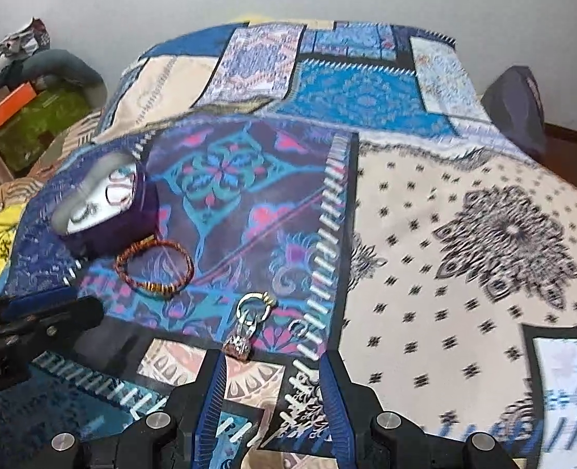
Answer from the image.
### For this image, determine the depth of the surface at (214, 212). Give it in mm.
235 mm.

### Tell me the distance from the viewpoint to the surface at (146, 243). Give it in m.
0.231 m from the camera.

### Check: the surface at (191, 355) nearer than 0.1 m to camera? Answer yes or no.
No

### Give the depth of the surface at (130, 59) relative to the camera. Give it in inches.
Its depth is about 52.4 in.

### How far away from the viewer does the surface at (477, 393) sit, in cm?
Maybe 9.7 cm.

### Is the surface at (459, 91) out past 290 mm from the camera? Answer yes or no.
Yes

